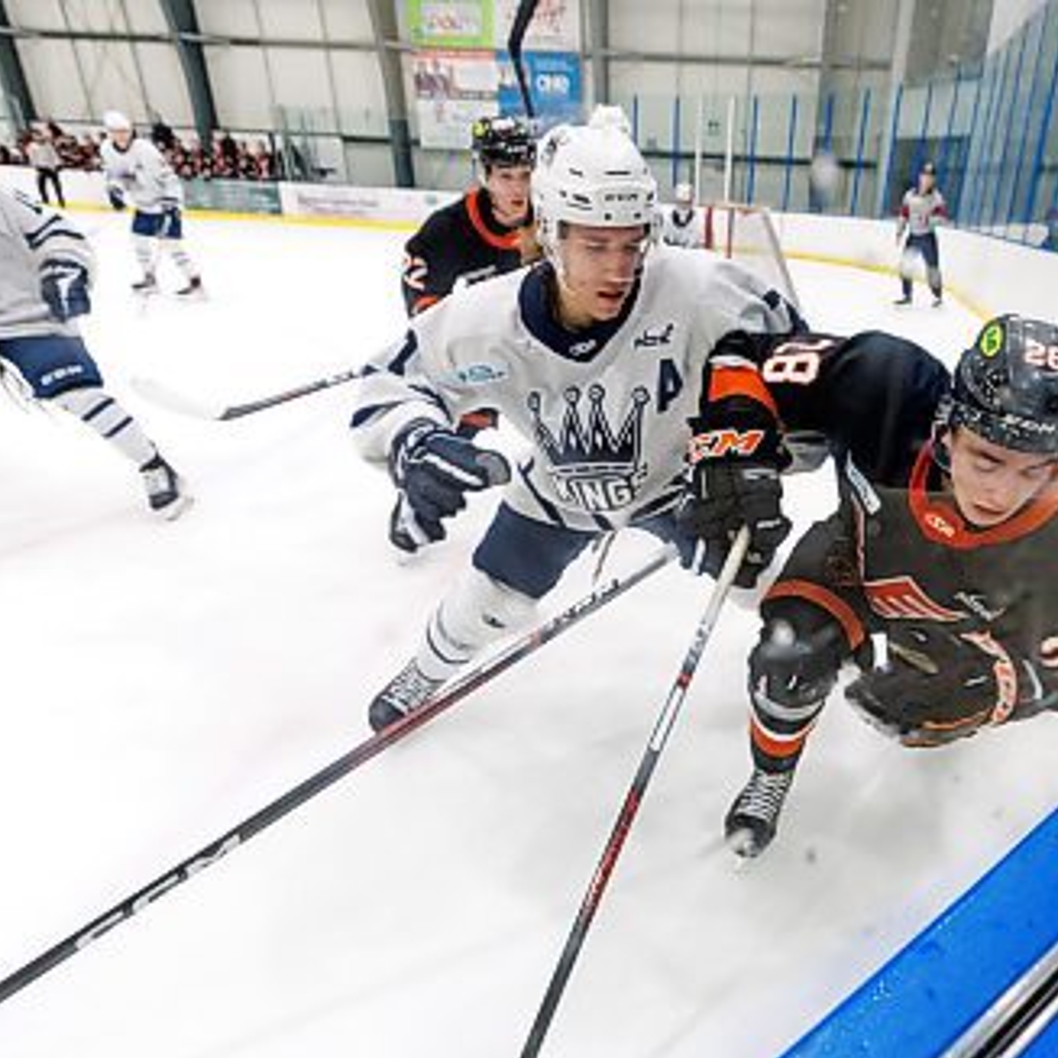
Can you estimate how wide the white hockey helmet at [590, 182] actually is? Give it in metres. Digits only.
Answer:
0.20
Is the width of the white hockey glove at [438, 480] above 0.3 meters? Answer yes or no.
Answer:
No.
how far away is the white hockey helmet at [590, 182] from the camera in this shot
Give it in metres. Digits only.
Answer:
1.76
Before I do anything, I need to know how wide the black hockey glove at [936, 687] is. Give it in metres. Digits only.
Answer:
0.20
